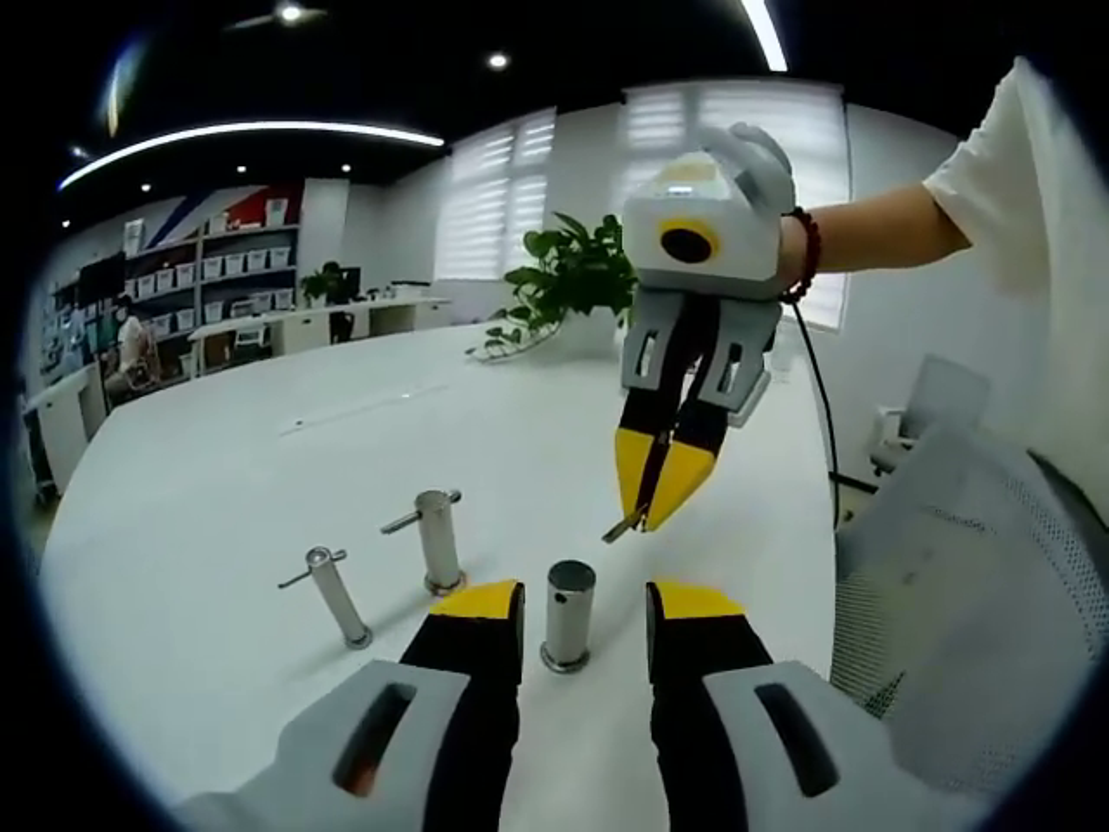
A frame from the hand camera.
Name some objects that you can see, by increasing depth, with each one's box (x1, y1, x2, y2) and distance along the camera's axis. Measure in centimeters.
- metal cylinder: [307, 548, 373, 650]; 12.2 cm
- metal cylinder: [541, 560, 596, 673]; 13.5 cm
- metal cylinder: [416, 491, 464, 595]; 18.9 cm
- green potted plant: [483, 213, 636, 359]; 77.5 cm
- white storage box: [274, 289, 295, 310]; 341.5 cm

